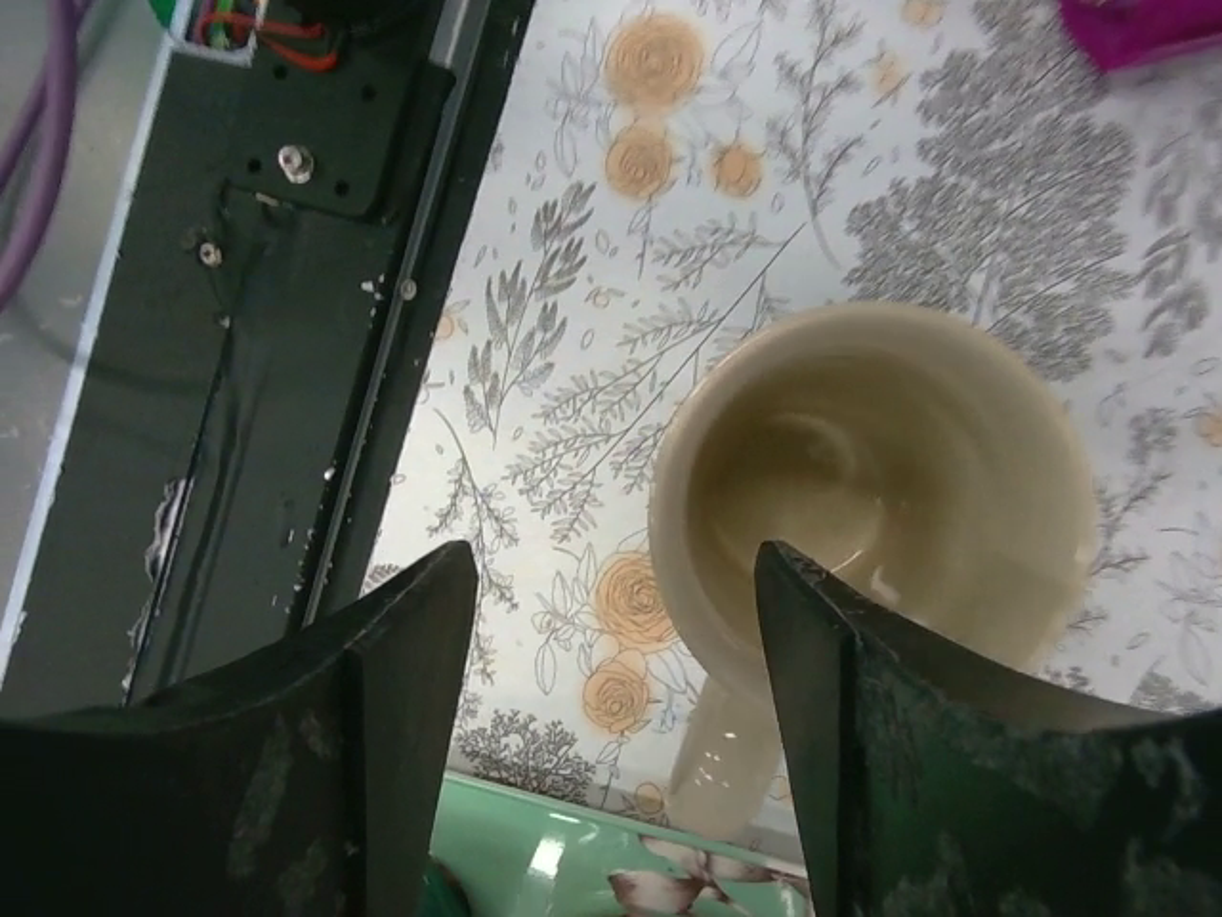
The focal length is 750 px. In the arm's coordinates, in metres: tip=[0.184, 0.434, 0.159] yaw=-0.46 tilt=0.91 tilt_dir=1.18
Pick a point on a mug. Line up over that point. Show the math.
Mug: at (898, 486)
Going straight down, the gripper lands at: (648, 527)
Gap right in the picture ~ 0.084 m
Gap up in the picture ~ 0.015 m
Picture right, in the arm's axes = (cos(yaw), sin(yaw)) = (cos(-0.46), sin(-0.46)) = (0.896, -0.444)
Picture up, in the arm's axes = (-sin(yaw), cos(yaw)) = (0.444, 0.896)
Move = gap right * picture right + gap up * picture up = 0.084 * (0.896, -0.444) + 0.015 * (0.444, 0.896) = (0.082, -0.024) m
Target = tip + move = (0.184, 0.434) + (0.082, -0.024) = (0.266, 0.410) m
Length of the move = sqrt(0.082**2 + (-0.024)**2) = 0.085 m
Already lined up (within 0.02 m)? 0.085 >= 0.02, so no
